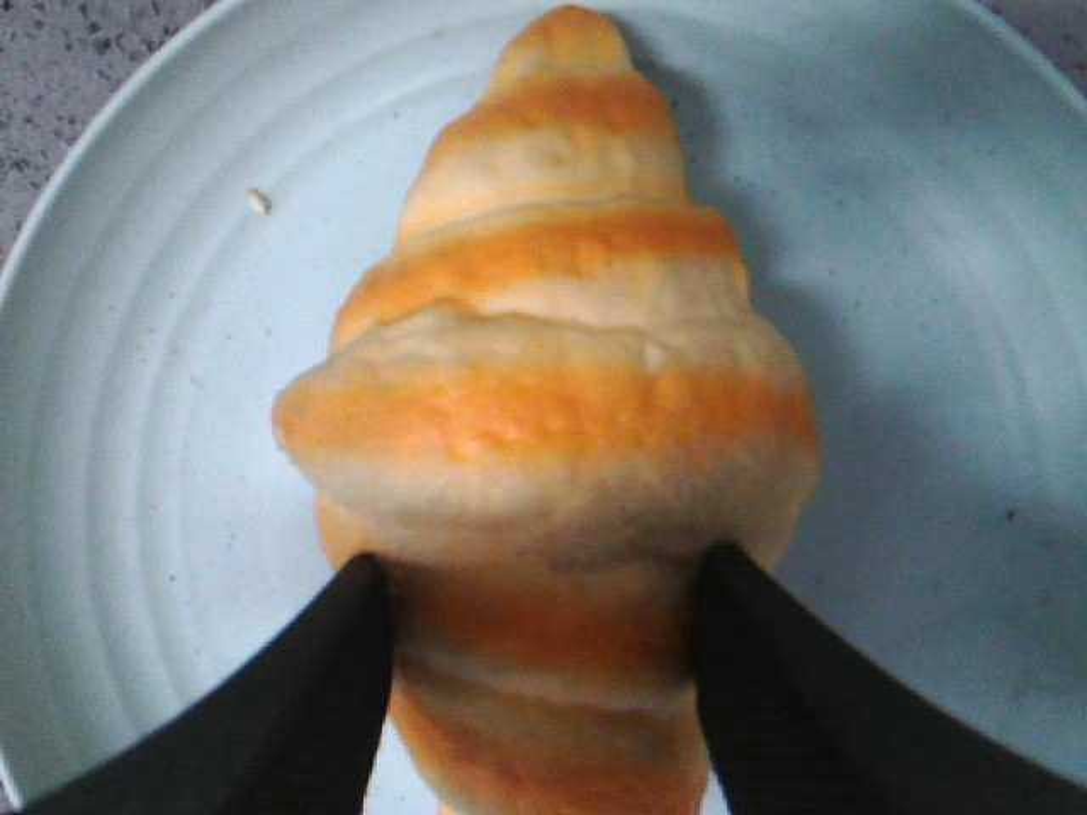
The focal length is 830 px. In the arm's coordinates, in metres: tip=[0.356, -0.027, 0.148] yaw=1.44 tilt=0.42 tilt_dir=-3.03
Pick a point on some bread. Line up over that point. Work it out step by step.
Bread: at (551, 425)
Where the gripper would land: (554, 615)
Gap right in the picture ≈ 0.002 m
Gap up in the picture ≈ 0.028 m
Picture right, in the arm's axes = (cos(yaw), sin(yaw)) = (cos(1.44), sin(1.44)) = (0.130, 0.991)
Picture up, in the arm's axes = (-sin(yaw), cos(yaw)) = (-0.991, 0.130)
Move = gap right * picture right + gap up * picture up = 0.002 * (0.130, 0.991) + 0.028 * (-0.991, 0.130) = (-0.027, 0.006) m
New position = tip + move = (0.356, -0.027) + (-0.027, 0.006) = (0.329, -0.021) m
Distance to move = sqrt((-0.027)^2 + 0.006^2) = 0.028 m
Lined up before the move (within 0.02 m)? 0.028 >= 0.02, so no
